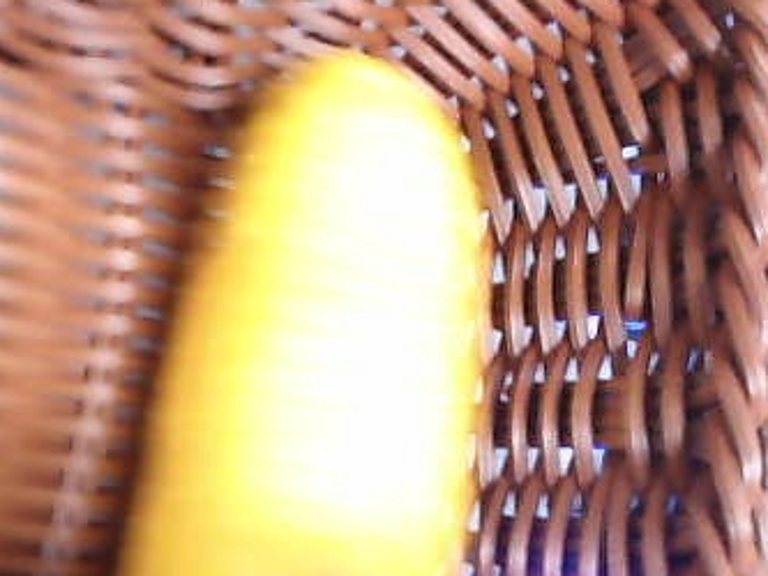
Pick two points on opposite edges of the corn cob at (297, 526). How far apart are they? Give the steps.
Actual size: about 4.8 cm
Endpoints: (132, 505), (461, 547)
Size in pixels = sqrt((461 - 132)^2 + (547 - 505)^2) = 332 px
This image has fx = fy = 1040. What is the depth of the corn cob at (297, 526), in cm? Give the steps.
Distance from the camera = focal length * actual size / size in pixels = 1040 * 4.8 / 332 = 15.0 cm
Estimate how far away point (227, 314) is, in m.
0.15
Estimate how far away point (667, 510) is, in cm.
15.8
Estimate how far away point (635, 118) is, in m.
0.17
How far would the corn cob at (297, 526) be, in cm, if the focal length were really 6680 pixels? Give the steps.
Distance from the camera = focal length * actual size / size in pixels = 6680 * 4.8 / 332 = 96.6 cm
